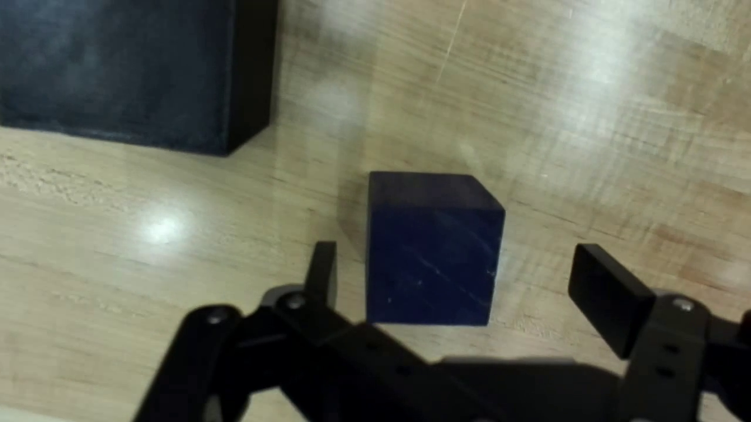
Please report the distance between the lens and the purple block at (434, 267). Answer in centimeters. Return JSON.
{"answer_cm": 16.2}
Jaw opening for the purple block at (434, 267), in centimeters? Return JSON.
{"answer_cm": 5.0}
